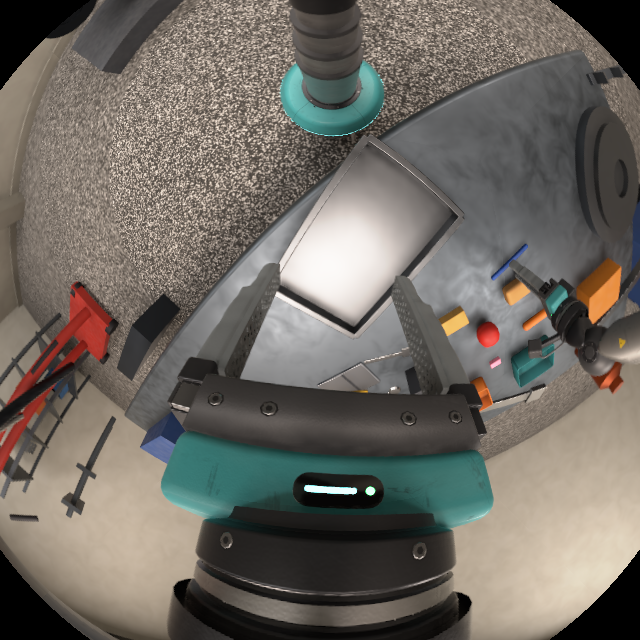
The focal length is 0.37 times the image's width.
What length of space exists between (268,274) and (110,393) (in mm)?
4403

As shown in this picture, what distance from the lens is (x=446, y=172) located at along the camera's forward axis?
0.978ft

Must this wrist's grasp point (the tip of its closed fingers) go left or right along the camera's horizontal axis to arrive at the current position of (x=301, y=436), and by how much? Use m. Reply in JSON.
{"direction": "left", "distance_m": 0.017}

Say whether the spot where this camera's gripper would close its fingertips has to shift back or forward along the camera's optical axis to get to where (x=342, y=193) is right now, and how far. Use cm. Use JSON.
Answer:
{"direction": "forward", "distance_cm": 14.6}

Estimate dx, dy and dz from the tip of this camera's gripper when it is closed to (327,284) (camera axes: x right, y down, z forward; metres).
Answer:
(0.001, -0.031, 0.235)

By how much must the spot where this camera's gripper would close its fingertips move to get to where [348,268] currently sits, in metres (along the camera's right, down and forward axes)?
(0.034, -0.055, 0.215)

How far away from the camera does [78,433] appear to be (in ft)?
6.65

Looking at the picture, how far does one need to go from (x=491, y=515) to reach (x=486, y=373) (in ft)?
14.56

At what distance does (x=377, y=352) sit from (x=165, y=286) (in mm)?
1585

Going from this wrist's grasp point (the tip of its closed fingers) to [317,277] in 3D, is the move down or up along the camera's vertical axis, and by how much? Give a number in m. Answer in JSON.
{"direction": "up", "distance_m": 0.042}

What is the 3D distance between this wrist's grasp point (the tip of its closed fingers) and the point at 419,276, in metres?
0.31

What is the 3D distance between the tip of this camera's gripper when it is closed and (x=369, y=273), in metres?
0.23

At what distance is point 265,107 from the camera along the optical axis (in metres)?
0.81

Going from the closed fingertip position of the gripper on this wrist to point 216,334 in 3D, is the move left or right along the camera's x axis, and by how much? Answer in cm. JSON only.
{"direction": "left", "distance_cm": 5.6}

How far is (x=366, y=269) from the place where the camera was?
37.9 cm

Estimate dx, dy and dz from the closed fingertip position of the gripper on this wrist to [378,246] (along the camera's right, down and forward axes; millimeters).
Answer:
(80, -87, 189)

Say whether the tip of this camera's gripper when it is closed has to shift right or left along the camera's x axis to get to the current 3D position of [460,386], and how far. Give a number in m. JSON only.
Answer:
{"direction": "right", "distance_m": 0.041}

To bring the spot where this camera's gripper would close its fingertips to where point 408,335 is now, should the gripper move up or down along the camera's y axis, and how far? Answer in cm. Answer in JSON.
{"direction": "down", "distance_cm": 3.7}

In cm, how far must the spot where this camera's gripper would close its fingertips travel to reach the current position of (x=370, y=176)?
22.6

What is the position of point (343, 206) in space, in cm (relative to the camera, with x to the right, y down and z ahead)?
(3.5, -16.8, 32.2)
